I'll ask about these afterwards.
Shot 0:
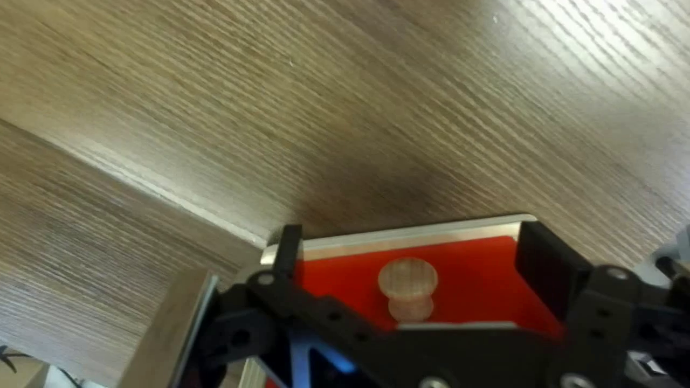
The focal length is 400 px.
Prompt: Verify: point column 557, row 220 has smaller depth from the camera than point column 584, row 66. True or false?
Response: false

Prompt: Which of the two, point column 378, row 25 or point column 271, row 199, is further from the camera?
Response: point column 271, row 199

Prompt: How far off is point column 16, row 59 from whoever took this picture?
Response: 188 mm

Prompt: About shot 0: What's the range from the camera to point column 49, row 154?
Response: 208 mm

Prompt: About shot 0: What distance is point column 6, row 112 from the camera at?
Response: 199 mm

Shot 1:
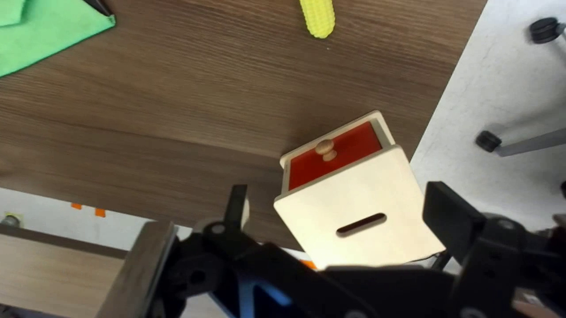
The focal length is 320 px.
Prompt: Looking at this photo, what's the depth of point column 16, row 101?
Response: 472 mm

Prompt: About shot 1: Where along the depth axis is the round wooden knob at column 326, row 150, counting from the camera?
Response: 395 mm

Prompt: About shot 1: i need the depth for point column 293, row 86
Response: 418 mm

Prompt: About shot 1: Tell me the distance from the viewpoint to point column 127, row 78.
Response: 438 mm

